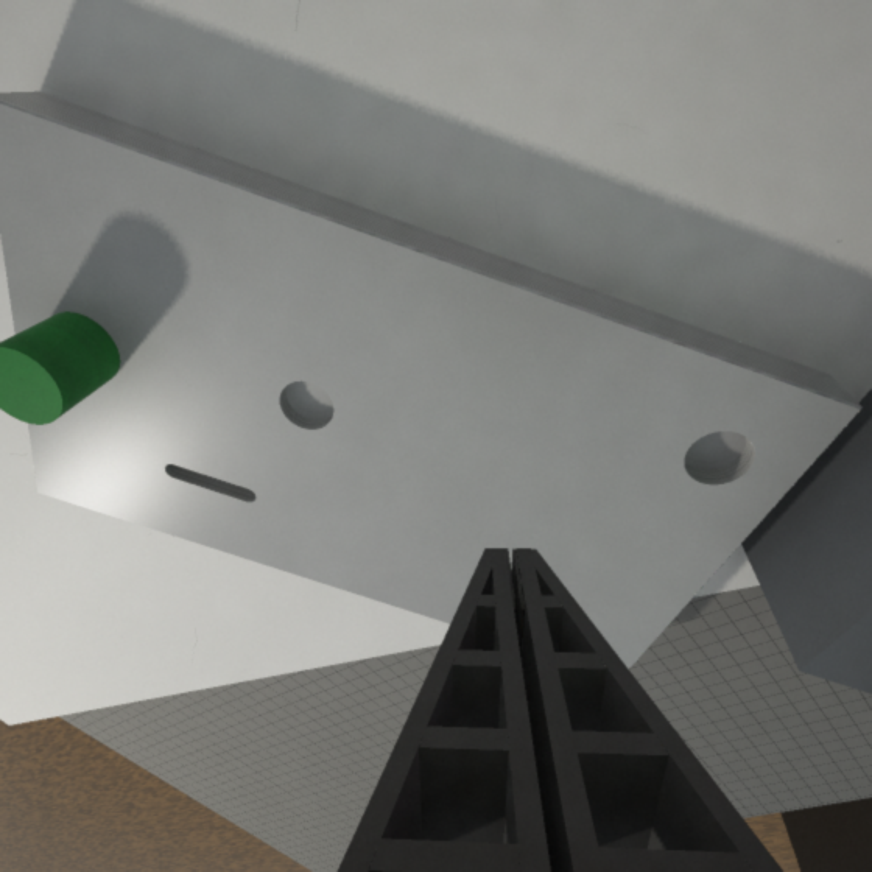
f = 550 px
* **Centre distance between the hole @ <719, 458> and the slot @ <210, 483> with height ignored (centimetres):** 15 cm
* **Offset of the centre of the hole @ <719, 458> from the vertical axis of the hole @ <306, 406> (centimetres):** 11 cm
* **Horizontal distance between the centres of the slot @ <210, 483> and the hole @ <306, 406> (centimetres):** 5 cm
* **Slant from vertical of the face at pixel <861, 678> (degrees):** 90°
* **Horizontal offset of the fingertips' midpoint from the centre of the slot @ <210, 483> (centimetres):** 10 cm
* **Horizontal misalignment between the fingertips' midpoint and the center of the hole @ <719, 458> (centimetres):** 5 cm
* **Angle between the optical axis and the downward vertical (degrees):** 34°
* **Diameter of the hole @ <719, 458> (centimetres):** 2 cm
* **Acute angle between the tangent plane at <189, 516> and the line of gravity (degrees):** 90°
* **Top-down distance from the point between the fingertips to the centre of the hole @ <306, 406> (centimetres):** 6 cm
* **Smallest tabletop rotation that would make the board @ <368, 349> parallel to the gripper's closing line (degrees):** 18°
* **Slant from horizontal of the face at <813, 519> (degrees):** 90°
